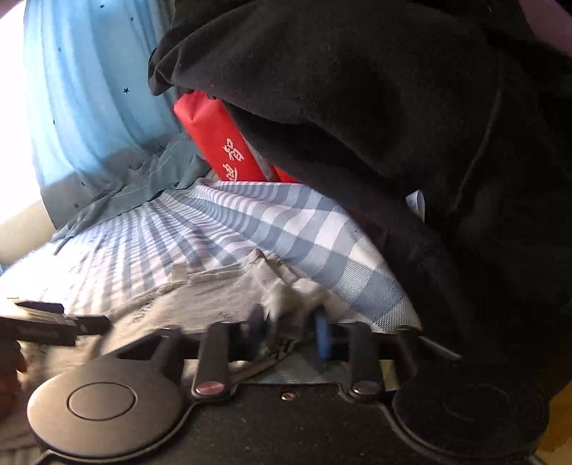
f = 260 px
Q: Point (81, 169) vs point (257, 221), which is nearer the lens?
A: point (257, 221)
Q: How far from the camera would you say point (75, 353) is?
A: 6.6 inches
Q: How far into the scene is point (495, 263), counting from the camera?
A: 4.6 inches
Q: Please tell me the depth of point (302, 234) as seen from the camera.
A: 9.8 inches
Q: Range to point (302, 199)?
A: 11.6 inches
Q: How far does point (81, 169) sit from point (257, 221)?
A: 52.9 inches
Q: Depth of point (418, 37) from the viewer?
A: 3.9 inches
